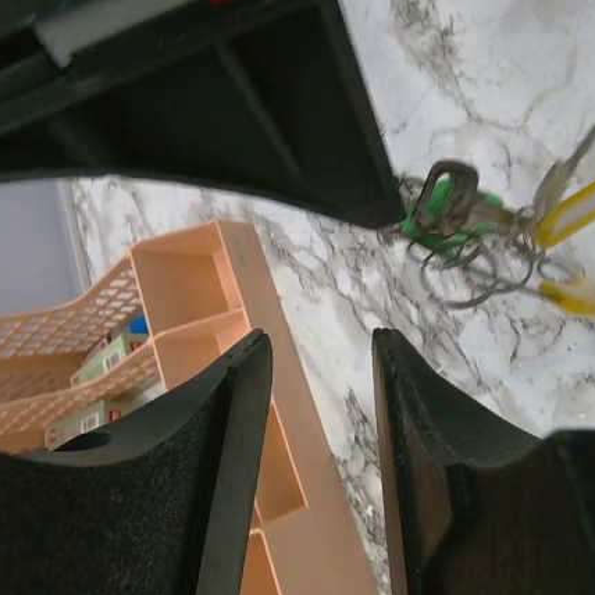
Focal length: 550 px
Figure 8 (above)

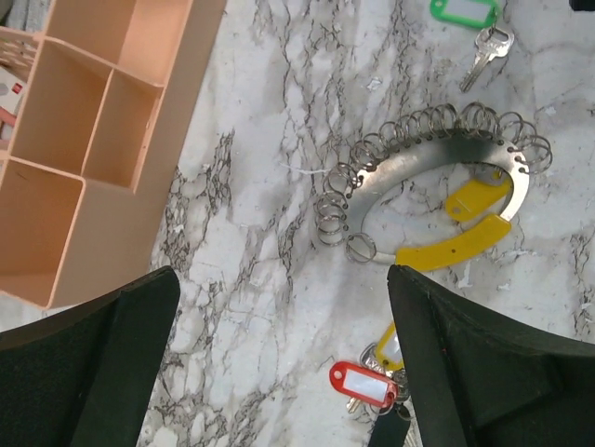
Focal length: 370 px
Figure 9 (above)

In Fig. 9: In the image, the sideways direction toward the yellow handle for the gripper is right.
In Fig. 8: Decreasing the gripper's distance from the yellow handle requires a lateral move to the right.
